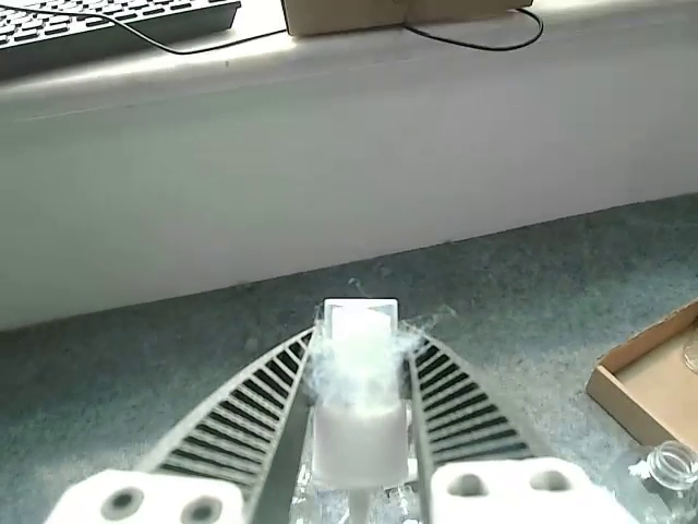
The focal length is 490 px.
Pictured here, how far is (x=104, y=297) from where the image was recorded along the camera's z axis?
1.722ft

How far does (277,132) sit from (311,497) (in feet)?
1.007

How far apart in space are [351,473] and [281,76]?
336mm

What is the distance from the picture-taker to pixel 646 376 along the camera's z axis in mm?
450

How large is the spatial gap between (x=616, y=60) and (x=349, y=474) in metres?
0.492

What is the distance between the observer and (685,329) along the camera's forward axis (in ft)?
1.576

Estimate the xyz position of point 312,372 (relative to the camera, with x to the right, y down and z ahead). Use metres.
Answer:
(-0.009, 0.027, 0.119)

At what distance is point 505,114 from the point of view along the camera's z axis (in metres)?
0.478

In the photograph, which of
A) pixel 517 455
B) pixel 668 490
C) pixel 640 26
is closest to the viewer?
pixel 517 455

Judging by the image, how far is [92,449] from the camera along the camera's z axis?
1.442 feet

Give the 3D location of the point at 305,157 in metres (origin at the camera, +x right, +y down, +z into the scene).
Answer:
(-0.041, -0.097, 0.460)

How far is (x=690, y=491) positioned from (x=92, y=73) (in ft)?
1.779

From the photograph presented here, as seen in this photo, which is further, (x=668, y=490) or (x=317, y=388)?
(x=668, y=490)

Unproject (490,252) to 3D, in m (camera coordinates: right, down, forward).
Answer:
(0.164, -0.010, 0.575)

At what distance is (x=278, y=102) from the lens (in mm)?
412

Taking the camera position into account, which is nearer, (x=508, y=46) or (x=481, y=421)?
(x=481, y=421)

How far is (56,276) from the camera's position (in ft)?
1.618

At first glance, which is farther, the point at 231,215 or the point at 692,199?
the point at 692,199

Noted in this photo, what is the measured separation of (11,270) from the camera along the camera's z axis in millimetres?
475

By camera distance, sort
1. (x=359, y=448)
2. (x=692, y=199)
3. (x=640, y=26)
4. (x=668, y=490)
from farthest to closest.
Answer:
1. (x=692, y=199)
2. (x=640, y=26)
3. (x=668, y=490)
4. (x=359, y=448)

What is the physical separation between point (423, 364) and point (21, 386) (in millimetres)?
518

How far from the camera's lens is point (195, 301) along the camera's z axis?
552 mm

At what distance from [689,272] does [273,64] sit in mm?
482
